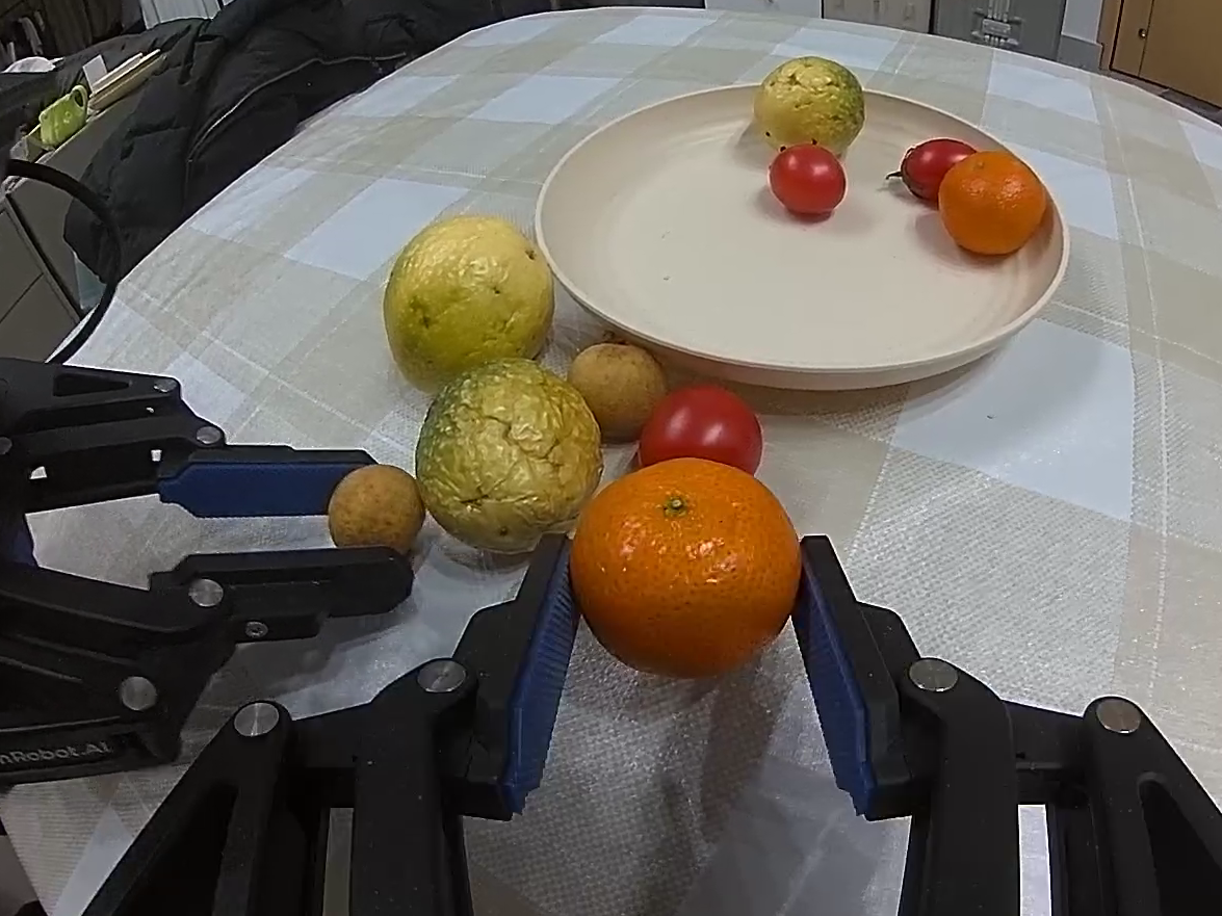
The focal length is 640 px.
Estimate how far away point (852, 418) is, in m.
0.18
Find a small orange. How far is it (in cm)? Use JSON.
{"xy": [685, 551], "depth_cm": 9.9}
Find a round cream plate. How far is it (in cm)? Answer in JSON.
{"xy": [663, 227], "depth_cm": 24.8}
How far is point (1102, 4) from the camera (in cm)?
143.0
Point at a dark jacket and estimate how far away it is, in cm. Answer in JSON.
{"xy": [287, 49], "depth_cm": 60.5}
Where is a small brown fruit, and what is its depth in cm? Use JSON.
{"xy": [373, 504], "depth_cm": 13.7}
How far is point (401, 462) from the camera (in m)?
0.18
